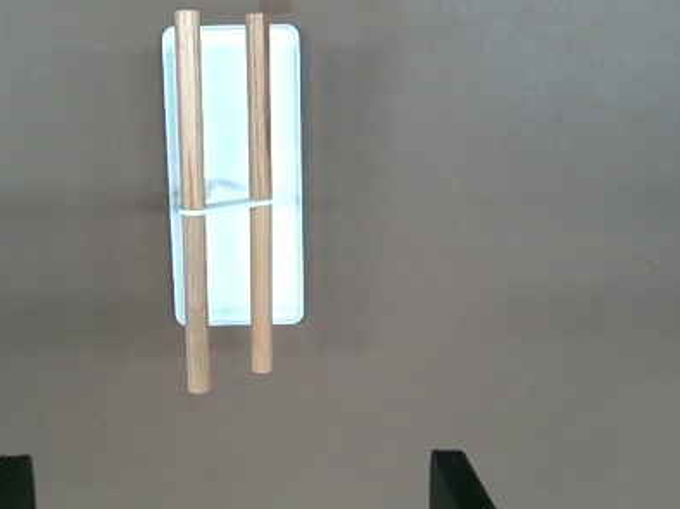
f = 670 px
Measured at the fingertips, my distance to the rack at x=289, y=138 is 37.7 cm.
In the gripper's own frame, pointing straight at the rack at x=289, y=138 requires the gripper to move up.
